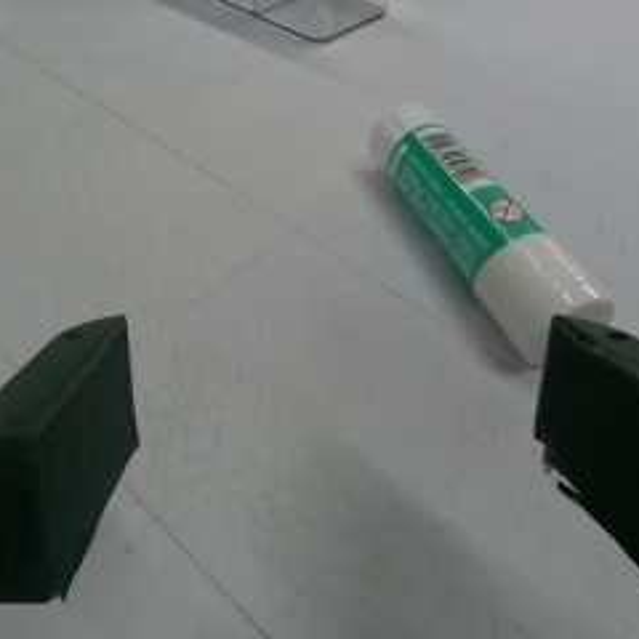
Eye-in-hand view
Q: Does the green label measure less than 0.04 m from side to side? Return a boolean.
A: True
